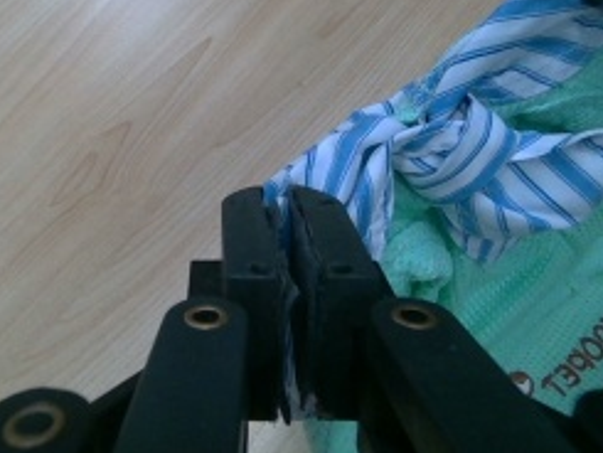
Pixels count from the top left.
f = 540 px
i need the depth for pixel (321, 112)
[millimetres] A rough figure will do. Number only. 284
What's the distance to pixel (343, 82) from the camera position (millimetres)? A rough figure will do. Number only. 292
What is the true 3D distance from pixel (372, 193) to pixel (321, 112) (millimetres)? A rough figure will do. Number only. 196
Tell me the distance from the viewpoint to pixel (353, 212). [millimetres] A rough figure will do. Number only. 96
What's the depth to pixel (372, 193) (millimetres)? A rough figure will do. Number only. 96
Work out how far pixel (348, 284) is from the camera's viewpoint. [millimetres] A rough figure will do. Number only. 75
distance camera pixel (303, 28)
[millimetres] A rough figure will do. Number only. 307
